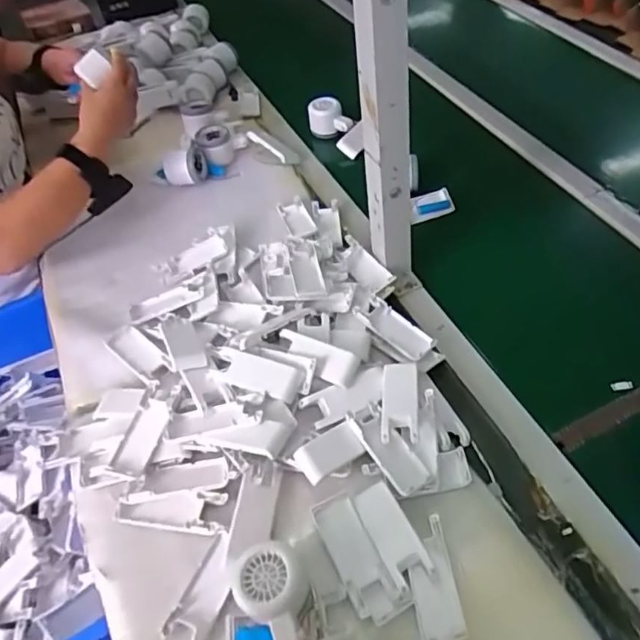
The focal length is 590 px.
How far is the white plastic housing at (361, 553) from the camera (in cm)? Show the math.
Edges: (320, 504), (393, 619)
Real size ~ 12.3 cm
Size in the image = sqrt((393 - 320)**2 + (619 - 504)**2) = 136 px
Depth = focal length * real size / size in the image = 590 * 12.3 / 136 = 53.4 cm
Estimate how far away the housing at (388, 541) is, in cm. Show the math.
Edges: (355, 496), (404, 587)
Real size ~ 9.5 cm
Size in the image = sqrt((404 - 355)**2 + (587 - 496)**2) = 103 px
Depth = focal length * real size / size in the image = 590 * 9.5 / 103 = 54.4 cm
